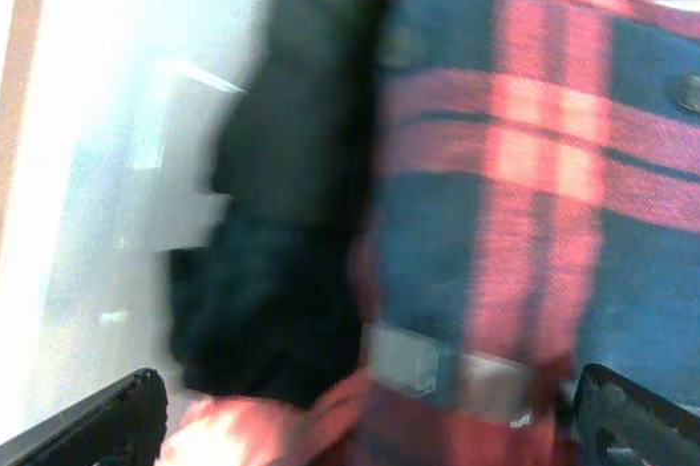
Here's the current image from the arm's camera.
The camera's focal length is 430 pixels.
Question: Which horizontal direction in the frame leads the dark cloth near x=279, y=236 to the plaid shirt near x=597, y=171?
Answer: Right.

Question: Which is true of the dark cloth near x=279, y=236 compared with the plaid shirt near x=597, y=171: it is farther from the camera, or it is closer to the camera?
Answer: Farther.

